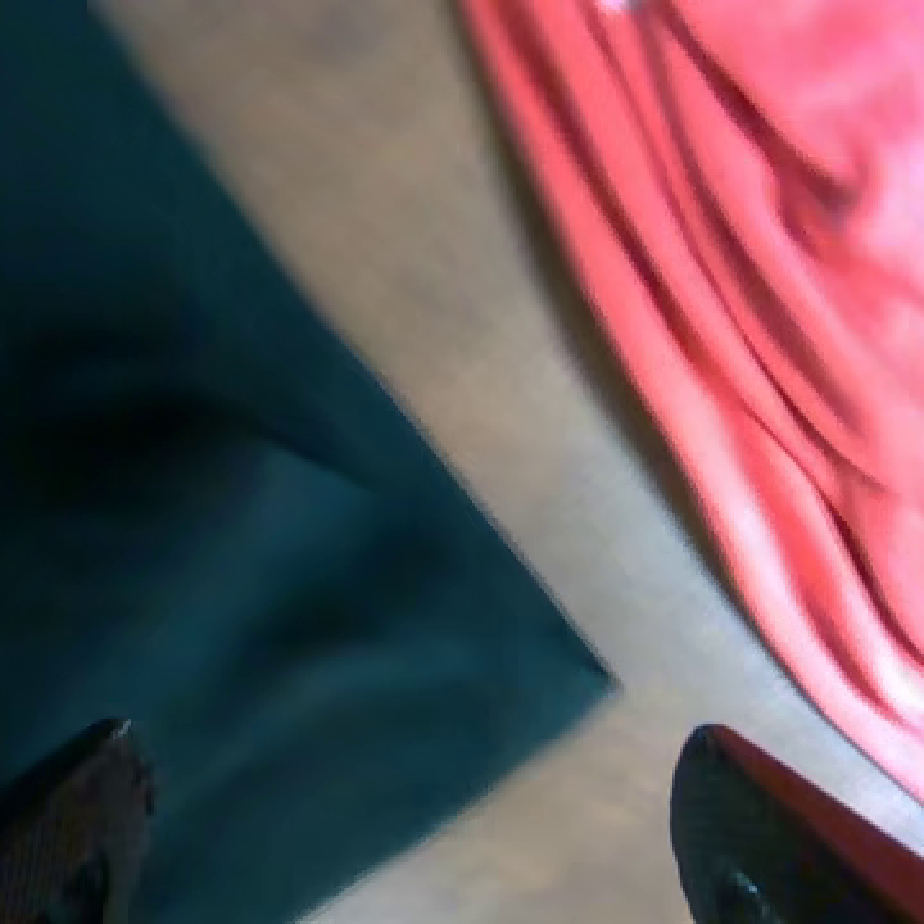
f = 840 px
Assuming x increases rightward, does the black fabric at (x=24, y=491) have a smaller x-coordinate than the image's centre pixel? yes
Splitting the image down the middle and listing items per half, on which half's list, left or right, does the black fabric at (x=24, y=491) appear? left
